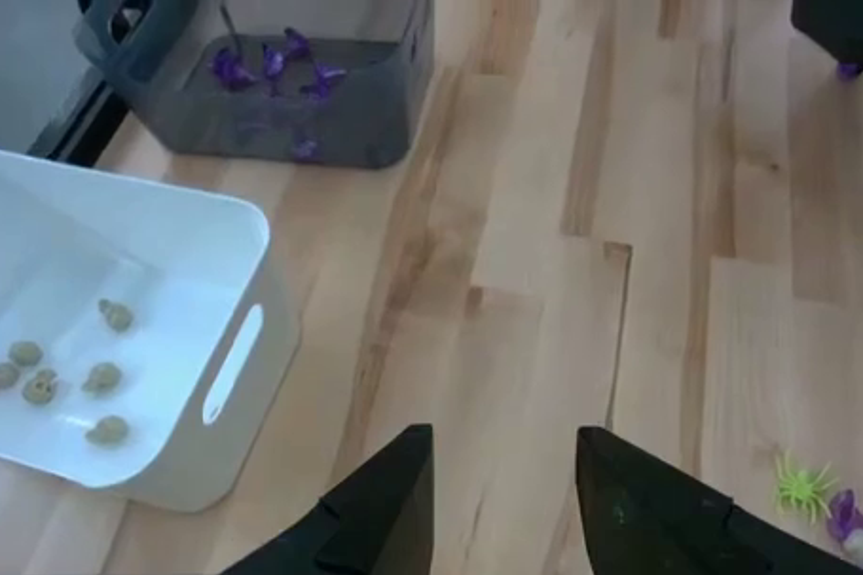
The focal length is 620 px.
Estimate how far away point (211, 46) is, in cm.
45.4
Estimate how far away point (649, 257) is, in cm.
34.8
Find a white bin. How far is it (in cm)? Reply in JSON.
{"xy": [69, 236], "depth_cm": 35.0}
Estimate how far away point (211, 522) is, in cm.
29.6
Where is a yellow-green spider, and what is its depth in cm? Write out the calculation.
Location: (801, 490)
Edges: (776, 483), (826, 492)
Size in pixels = √((826 - 776)² + (492 - 483)²) = 51 px
True size ≈ 2.3 cm
Distance = focal length × true size / size in pixels = 620 × 2.3 / 51 = 28.0 cm
